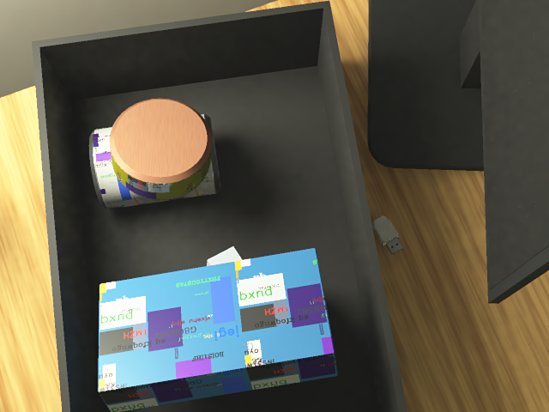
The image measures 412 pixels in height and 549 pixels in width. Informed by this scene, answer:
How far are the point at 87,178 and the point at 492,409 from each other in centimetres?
43.5

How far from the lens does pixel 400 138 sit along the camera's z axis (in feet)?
2.730

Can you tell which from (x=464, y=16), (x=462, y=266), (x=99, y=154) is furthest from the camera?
(x=464, y=16)

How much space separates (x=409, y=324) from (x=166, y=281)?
23.9cm

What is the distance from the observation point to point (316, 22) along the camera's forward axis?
773 mm

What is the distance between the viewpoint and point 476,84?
837mm

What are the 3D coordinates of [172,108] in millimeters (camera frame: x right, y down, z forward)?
(-86, -83, 732)

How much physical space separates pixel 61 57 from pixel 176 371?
0.306 meters

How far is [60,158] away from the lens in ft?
2.487

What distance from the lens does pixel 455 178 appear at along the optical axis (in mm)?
831

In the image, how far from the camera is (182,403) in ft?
2.529

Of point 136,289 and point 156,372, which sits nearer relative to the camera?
point 156,372

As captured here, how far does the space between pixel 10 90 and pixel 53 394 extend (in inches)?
22.54

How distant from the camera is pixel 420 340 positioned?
78.9cm

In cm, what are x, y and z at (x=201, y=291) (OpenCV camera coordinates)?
(-5.8, 6.7, 68.0)

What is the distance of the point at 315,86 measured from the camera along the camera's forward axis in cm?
85.5

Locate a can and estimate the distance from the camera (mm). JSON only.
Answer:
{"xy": [160, 148], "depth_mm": 711}

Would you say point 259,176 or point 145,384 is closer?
point 145,384
